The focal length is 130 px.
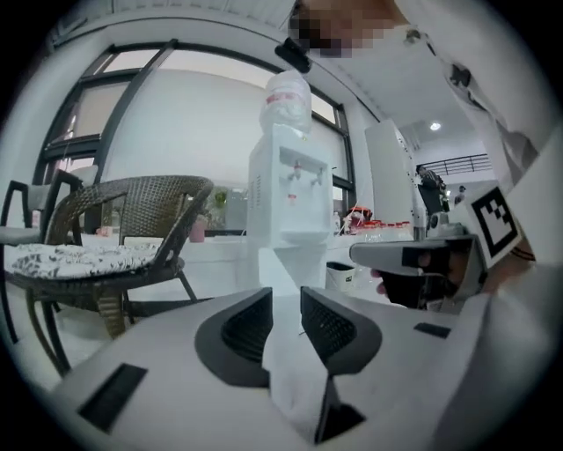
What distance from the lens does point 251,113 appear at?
1.026 meters

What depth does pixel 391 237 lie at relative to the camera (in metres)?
1.004

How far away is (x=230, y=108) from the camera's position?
928 mm

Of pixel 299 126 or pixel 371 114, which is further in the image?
pixel 371 114

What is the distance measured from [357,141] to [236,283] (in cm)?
217.8

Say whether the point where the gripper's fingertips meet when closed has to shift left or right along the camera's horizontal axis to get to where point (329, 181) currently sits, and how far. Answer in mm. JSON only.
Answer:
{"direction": "right", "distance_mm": 193}

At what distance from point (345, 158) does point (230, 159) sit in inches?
62.04

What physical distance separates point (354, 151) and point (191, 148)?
1.939 metres

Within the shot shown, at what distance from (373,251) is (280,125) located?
1.635 feet

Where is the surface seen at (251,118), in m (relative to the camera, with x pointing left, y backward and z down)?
(0.295, -1.027, -0.980)

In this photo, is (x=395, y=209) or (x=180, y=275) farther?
(x=395, y=209)

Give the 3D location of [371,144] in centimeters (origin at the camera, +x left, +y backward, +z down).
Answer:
(-116.0, -139.5, -103.3)

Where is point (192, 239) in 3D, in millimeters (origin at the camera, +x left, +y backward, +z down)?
(441, -570, 75)

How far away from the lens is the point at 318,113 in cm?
155.3

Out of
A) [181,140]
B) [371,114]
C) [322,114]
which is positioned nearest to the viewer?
[181,140]

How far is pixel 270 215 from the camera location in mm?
398

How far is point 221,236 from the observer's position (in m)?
0.904

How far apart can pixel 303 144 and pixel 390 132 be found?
163.4 cm

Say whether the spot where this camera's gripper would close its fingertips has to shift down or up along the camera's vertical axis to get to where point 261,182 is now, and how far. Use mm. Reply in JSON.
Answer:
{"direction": "up", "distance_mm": 202}

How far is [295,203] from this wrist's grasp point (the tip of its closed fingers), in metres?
0.390

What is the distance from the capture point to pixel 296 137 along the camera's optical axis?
0.444 metres

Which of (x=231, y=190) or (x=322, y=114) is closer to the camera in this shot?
(x=231, y=190)

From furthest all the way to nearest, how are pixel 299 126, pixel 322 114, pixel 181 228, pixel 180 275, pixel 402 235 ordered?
1. pixel 322 114
2. pixel 402 235
3. pixel 299 126
4. pixel 180 275
5. pixel 181 228

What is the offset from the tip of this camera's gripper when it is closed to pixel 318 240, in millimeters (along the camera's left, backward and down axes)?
(-127, -375, 8)

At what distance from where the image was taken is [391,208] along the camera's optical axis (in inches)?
49.39

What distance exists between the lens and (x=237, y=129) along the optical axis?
973mm

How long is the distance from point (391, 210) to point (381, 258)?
1614mm
